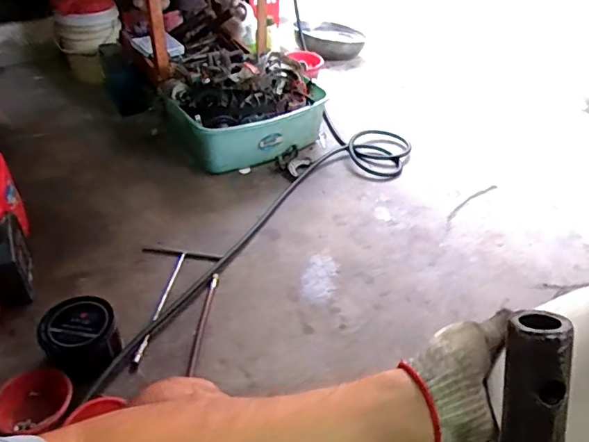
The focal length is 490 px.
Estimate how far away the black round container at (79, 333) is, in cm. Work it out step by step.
Opposite edges: (79, 296), (79, 382)
Actual size ~ 15.7 cm
Apparent size = 382 - 296 = 86 px
Distance from the camera = focal length * actual size / apparent size = 490 * 15.7 / 86 = 89.5 cm
